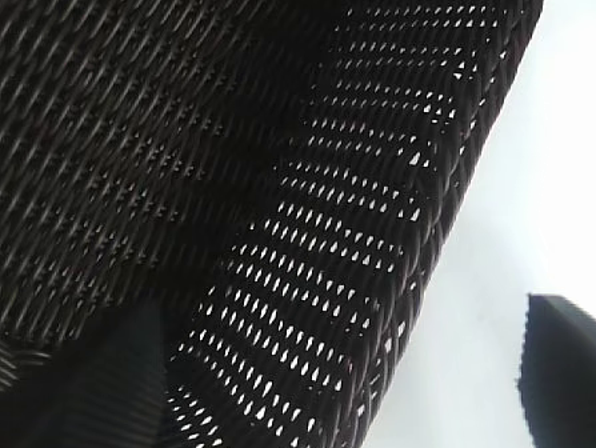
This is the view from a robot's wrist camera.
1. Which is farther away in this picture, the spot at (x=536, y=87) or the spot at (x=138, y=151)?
the spot at (x=536, y=87)
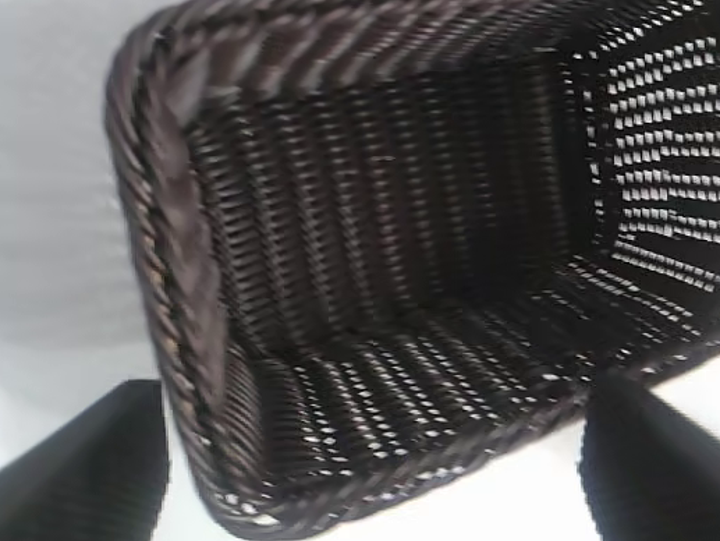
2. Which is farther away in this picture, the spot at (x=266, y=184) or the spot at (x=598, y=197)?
the spot at (x=598, y=197)
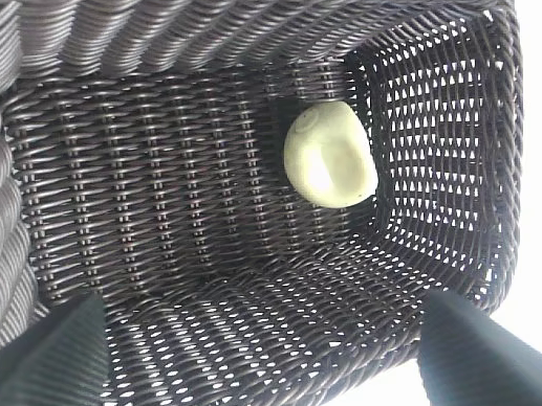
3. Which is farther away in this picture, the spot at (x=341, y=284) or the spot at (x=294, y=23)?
the spot at (x=341, y=284)
